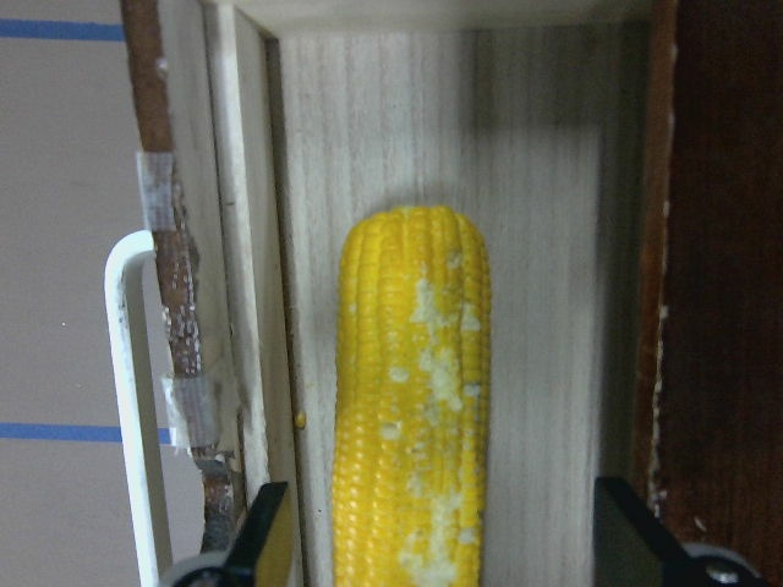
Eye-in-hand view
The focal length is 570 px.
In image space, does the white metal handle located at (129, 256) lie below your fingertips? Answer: no
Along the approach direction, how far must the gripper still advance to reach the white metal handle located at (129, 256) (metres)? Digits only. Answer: 0.037
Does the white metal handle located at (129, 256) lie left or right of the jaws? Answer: left
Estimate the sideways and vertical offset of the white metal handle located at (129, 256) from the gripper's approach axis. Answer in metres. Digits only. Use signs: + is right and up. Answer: (-0.102, 0.067)
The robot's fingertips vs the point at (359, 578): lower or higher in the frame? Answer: higher
